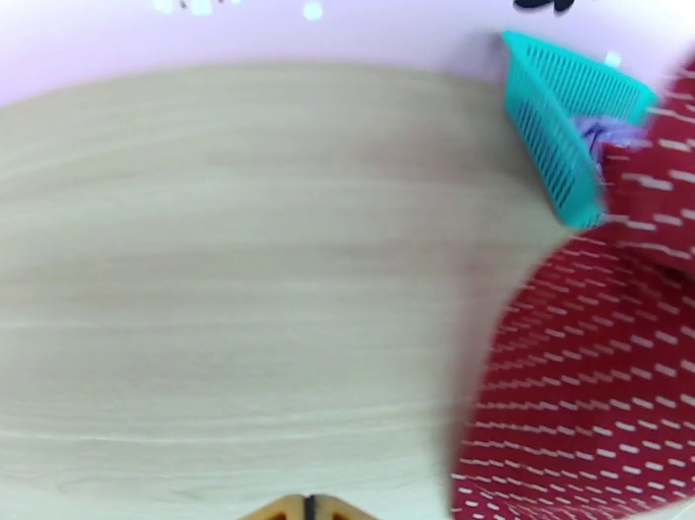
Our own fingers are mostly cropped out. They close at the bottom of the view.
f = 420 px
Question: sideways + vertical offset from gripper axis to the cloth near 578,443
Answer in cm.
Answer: The in-plane displacement from the gripper axis to the cloth near 578,443 amounts to 13.1 centimeters right and 4.8 centimeters down.

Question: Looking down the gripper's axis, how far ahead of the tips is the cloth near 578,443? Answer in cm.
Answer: 5.3 centimeters forward.

